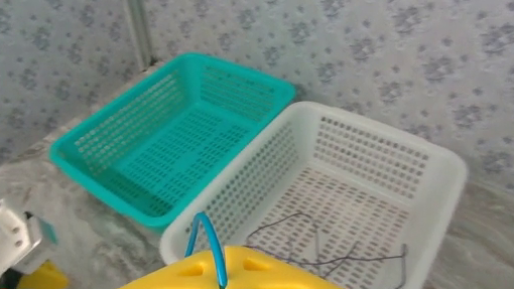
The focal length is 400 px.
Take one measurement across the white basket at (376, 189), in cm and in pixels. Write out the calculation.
Real span ≈ 27.3 cm
Opposite edges: (217, 175), (440, 243)
Span in the image = √((440 − 217)² + (243 − 175)²) = 233 px
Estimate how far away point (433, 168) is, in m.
0.538
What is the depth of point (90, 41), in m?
0.893
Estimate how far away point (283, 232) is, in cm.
57.1
